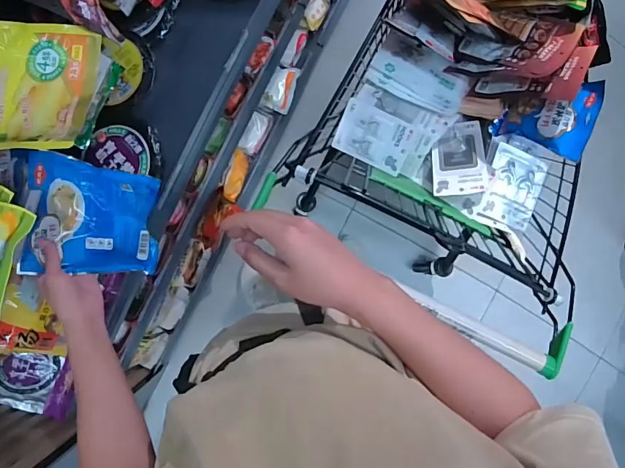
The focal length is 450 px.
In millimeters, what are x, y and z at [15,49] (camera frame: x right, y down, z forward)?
(-264, -176, 321)

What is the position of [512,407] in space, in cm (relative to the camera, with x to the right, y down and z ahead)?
(20.4, 16.5, 38.8)

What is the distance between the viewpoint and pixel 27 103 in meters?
0.361

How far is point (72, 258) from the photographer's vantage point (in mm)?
549

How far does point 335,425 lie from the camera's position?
317 mm

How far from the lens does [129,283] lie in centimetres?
89.5

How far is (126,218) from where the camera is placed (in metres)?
0.610

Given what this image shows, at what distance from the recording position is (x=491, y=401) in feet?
1.289

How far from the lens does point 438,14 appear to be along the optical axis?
2.569 feet

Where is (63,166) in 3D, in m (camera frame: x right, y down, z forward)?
(-0.345, -0.098, 0.555)

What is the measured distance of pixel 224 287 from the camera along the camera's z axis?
1.567 m

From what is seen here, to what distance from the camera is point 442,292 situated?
1558mm
